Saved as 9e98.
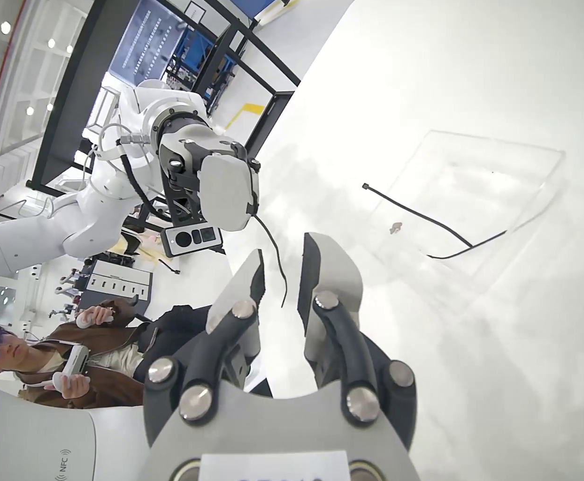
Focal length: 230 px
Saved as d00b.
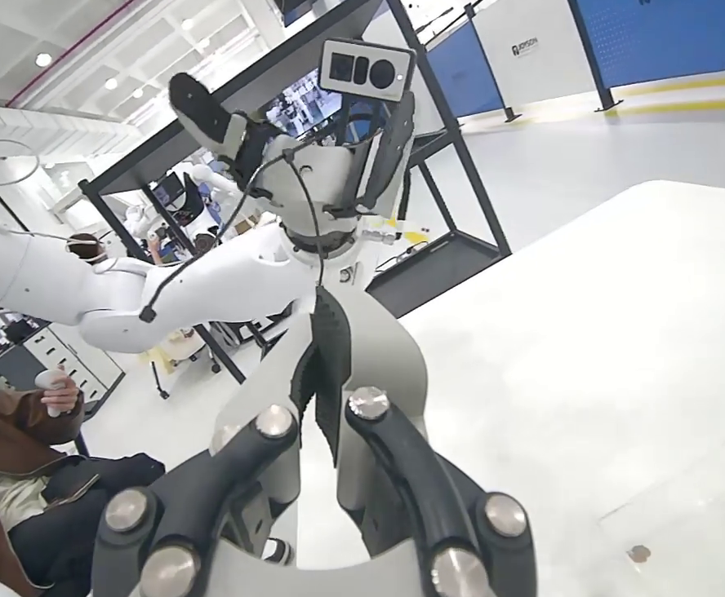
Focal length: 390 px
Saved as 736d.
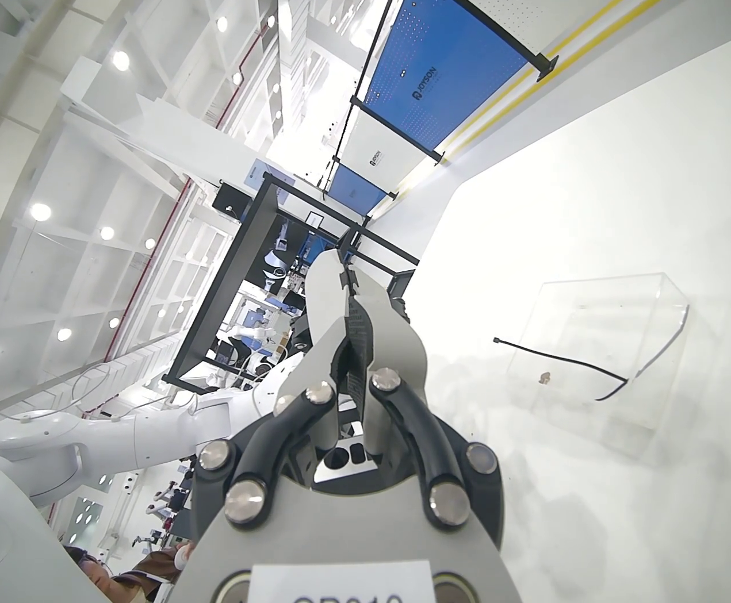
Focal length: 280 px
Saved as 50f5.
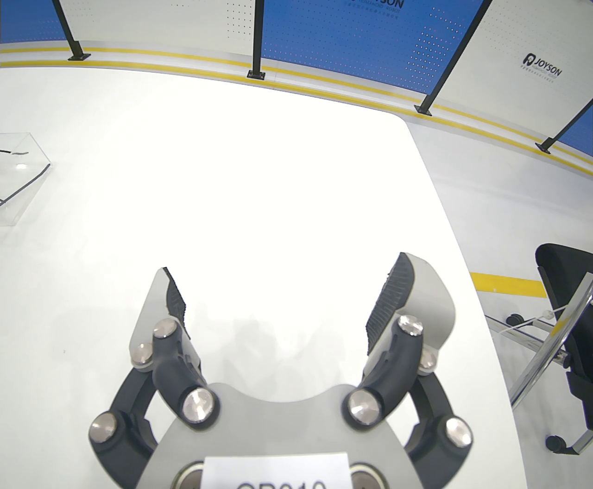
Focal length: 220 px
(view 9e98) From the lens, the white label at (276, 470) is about 44 mm away.
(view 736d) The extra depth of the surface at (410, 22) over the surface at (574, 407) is 1336 mm.
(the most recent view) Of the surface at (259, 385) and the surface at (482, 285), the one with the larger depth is the surface at (482, 285).
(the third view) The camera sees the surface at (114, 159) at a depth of 3130 mm.
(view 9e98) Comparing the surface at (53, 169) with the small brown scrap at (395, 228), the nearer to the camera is the small brown scrap at (395, 228).
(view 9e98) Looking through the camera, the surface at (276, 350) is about 279 mm away.
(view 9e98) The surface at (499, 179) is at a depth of 182 mm.
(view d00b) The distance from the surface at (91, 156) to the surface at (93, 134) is 279 mm.
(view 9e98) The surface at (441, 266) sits 193 mm from the camera.
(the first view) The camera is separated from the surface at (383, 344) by 203 mm.
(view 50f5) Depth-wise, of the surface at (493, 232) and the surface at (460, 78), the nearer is the surface at (493, 232).
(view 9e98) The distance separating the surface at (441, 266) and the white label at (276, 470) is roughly 200 mm.
